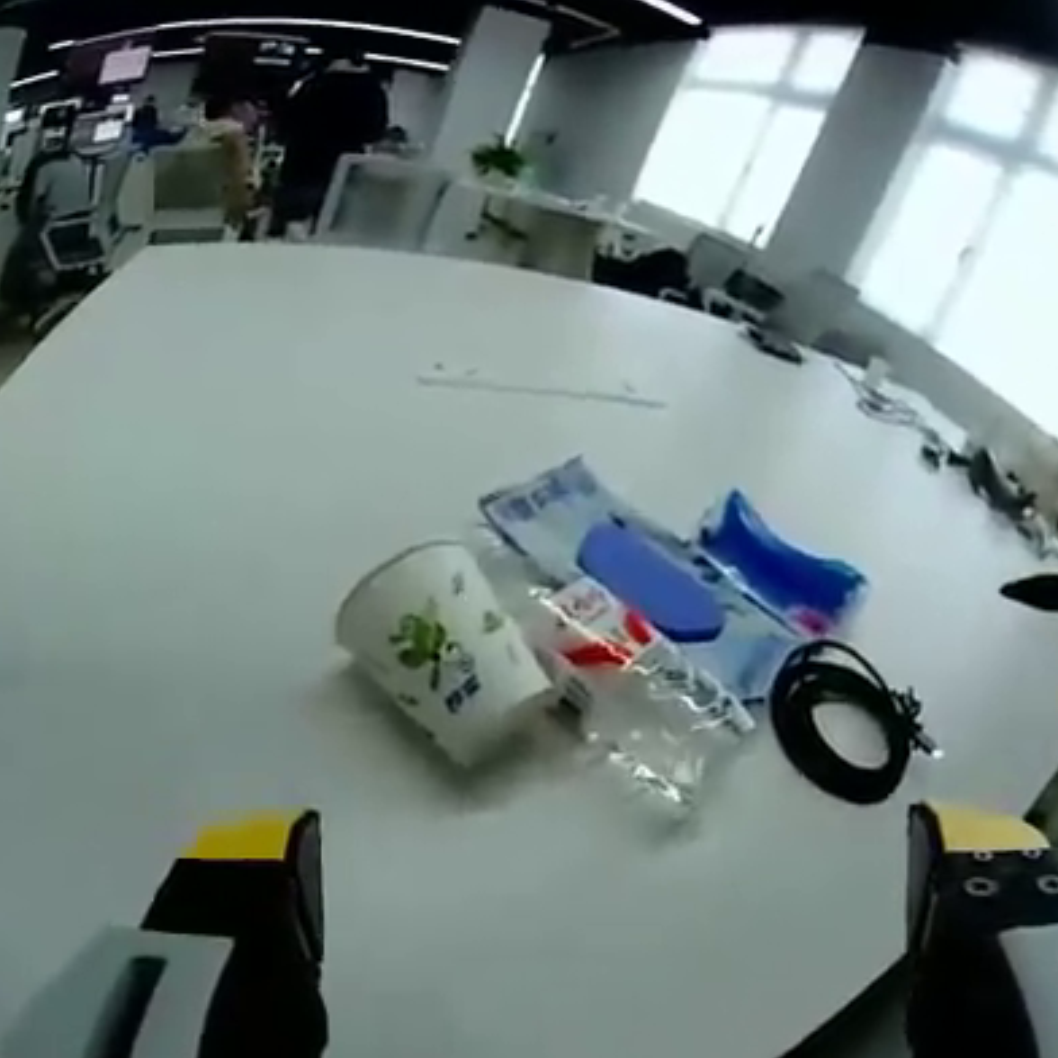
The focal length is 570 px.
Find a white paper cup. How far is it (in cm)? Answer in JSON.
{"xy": [425, 624], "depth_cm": 21.9}
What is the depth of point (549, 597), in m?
0.26
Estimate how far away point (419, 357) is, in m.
0.55
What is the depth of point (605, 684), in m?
0.25
